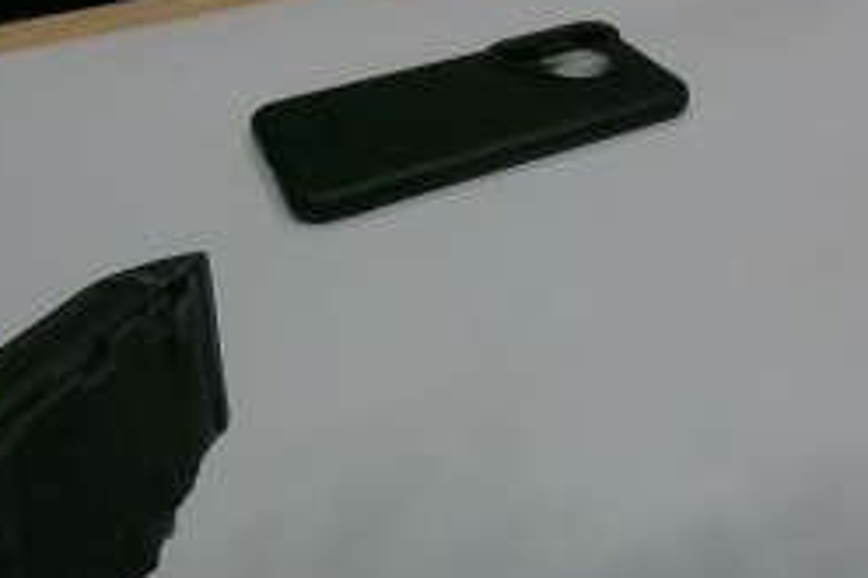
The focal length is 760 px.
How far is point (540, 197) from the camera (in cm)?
26.8
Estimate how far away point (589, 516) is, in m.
0.175
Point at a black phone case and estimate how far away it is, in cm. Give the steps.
Pixel: (383, 138)
Edge pixels: (274, 169), (656, 66)
Apparent size = √((656 − 274)² + (169 − 66)²) = 396 px
True size ≈ 16.0 cm
Depth = focal length × true size ÷ apparent size = 760 × 16.0 ÷ 396 = 30.7 cm
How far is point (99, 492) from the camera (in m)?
0.067
